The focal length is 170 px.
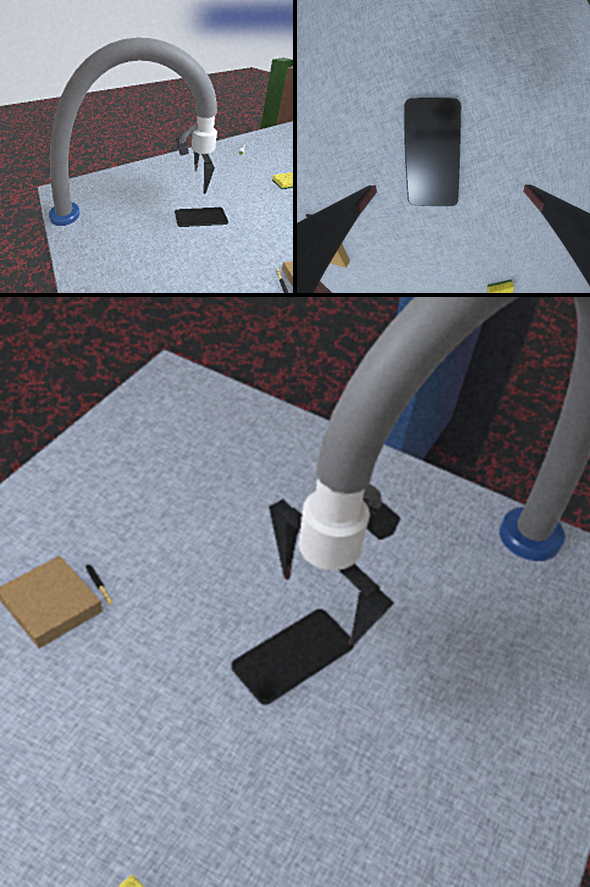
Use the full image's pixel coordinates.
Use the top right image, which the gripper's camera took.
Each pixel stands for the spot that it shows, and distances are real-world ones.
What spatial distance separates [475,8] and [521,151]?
215 millimetres

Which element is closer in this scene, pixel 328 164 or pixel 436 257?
pixel 328 164

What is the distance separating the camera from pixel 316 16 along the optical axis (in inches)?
7.12

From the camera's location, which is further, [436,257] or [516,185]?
[436,257]

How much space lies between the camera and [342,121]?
0.22m

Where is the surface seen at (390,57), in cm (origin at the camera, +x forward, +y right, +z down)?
(20.1, -7.0, -11.9)

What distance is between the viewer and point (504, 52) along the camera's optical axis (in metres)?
0.20

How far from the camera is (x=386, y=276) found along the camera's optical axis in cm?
28.2

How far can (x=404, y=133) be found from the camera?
214 mm

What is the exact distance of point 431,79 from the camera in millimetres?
207

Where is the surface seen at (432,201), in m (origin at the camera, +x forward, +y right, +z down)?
(0.231, -0.015, 0.077)

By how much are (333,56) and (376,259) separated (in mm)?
366

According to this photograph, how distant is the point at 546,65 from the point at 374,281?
534 mm

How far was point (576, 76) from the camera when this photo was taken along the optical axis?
7.84 inches

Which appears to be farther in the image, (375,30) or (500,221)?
(500,221)

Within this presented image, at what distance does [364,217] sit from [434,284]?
211 millimetres

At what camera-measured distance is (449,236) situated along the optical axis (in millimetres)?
253
